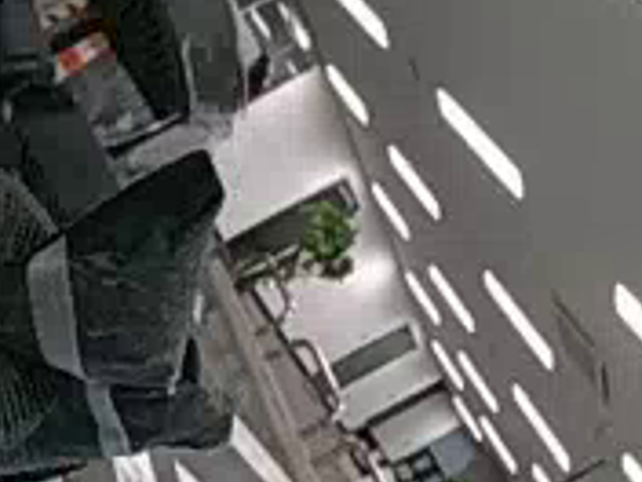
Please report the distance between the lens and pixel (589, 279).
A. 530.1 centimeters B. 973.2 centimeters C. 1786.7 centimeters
A. 530.1 centimeters
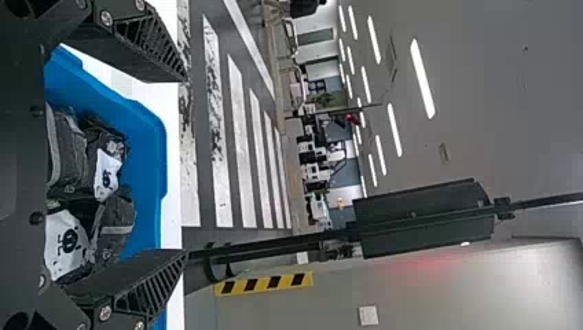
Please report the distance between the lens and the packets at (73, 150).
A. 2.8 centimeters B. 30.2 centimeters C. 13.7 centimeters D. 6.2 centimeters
B. 30.2 centimeters
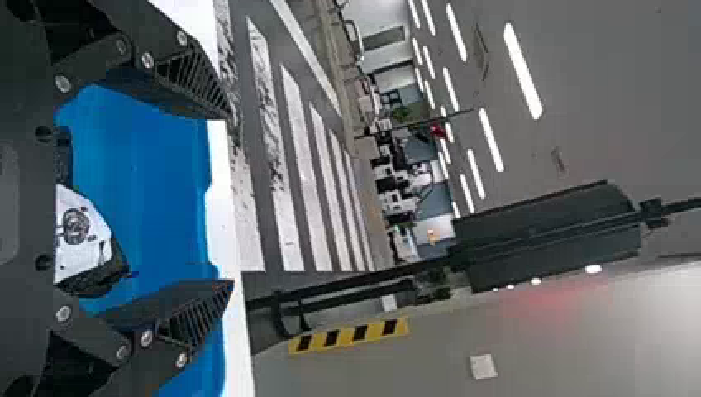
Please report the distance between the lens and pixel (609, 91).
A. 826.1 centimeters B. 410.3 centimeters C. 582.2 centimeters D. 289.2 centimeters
D. 289.2 centimeters
